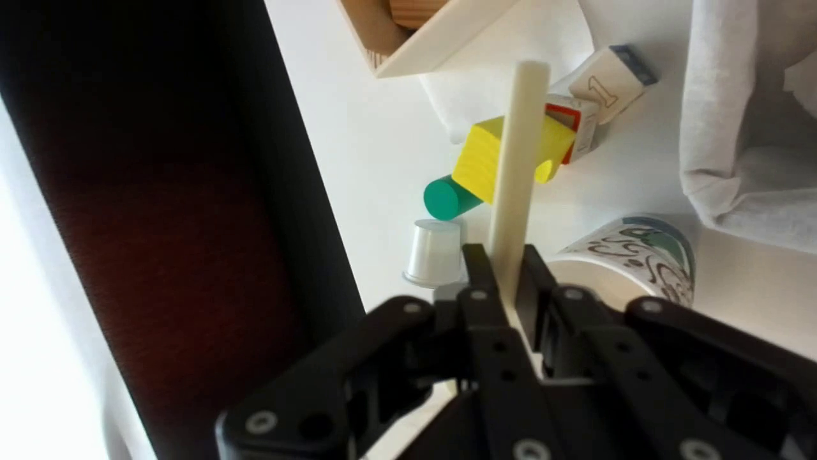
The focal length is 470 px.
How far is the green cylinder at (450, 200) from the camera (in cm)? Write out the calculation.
Real size ≈ 2.8 cm
Edge pixels: (439, 178), (459, 215)
Size in the image = √((459 − 439)² + (215 − 178)²) = 42 px
Distance = focal length × real size ÷ size in the image = 470 × 2.8 ÷ 42 = 31.3 cm
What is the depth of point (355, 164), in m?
0.449
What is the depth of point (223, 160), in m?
1.061
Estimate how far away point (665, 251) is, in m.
0.239
